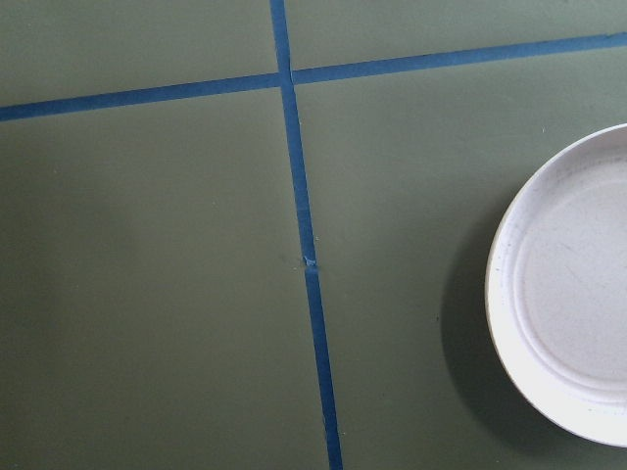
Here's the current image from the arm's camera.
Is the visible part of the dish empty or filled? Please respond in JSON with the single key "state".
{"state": "empty"}
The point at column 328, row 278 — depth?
33 centimeters.
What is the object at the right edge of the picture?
A pale plate
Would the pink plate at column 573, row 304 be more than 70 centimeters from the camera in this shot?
No.
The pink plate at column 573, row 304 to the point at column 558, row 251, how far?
4 centimeters.
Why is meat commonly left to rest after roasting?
Resting allows the juices to redistribute, so that less liquid is lost when the meat is carved.
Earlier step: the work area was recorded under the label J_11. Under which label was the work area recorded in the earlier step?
The work area was recorded under the label J_11.
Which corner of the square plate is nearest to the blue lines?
None; the plate is round.
